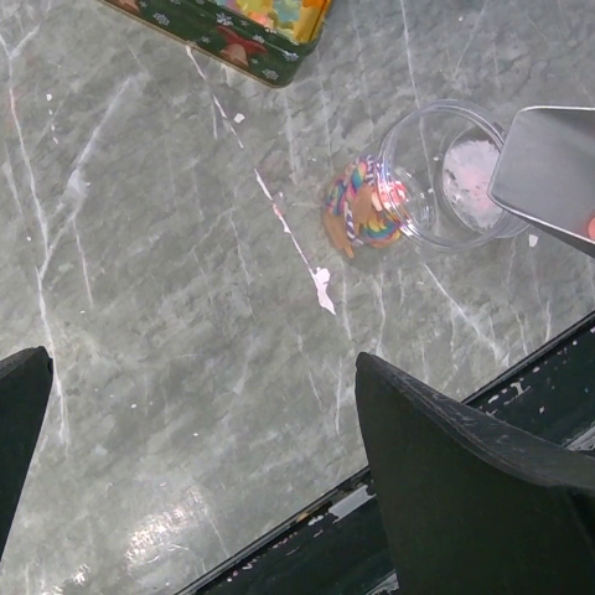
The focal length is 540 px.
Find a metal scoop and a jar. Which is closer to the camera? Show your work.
Metal scoop: at (593, 164), depth ≈ 26.2 cm
Jar: at (410, 191), depth ≈ 39.4 cm
Comparison: 26.2 < 39.4
Answer: metal scoop
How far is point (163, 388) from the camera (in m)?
0.349
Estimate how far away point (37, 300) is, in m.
0.339
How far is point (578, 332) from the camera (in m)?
0.410
